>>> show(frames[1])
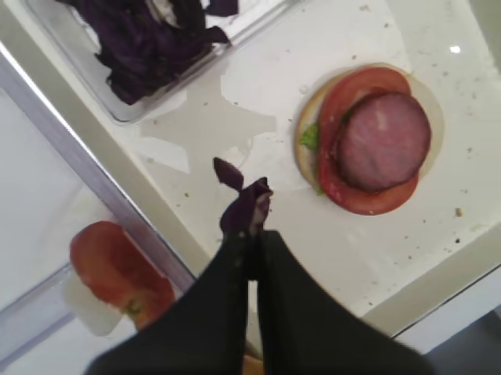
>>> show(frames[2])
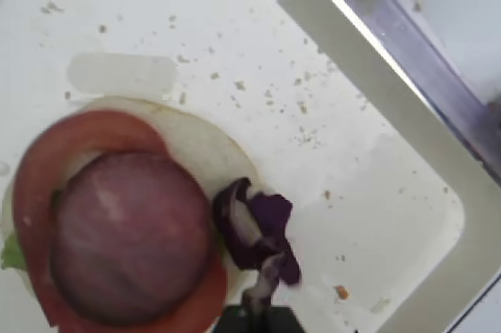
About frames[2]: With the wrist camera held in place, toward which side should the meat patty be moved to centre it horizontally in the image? right
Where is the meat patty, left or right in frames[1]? right
